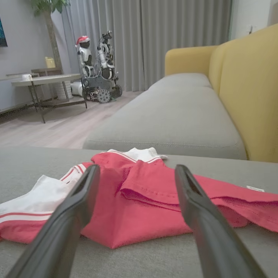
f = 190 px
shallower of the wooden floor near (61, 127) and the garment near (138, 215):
The garment.
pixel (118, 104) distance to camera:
278.5cm.
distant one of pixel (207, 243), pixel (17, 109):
Pixel (17, 109).
